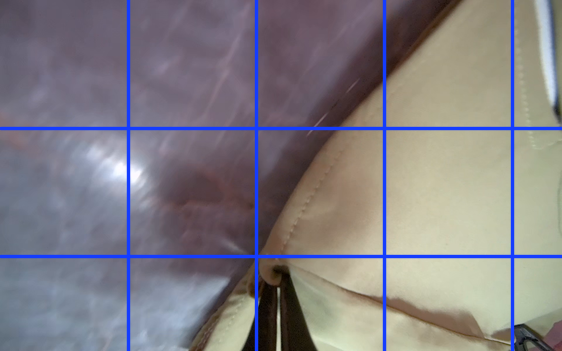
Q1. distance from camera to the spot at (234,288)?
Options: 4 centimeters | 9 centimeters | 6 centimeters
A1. 9 centimeters

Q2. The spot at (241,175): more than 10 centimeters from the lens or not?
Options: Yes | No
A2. No

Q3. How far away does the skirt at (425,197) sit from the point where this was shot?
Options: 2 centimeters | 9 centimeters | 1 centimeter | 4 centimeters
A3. 9 centimeters

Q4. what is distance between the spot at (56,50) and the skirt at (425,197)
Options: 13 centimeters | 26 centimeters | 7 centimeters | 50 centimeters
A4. 13 centimeters

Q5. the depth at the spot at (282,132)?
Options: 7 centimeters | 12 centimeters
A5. 7 centimeters

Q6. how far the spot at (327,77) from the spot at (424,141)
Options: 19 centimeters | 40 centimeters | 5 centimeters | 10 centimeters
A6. 5 centimeters

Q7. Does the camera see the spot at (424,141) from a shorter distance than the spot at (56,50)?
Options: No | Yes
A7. No

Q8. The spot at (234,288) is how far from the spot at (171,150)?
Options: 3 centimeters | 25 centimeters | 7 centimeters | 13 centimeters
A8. 7 centimeters

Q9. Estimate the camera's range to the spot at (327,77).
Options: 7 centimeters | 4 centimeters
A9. 7 centimeters

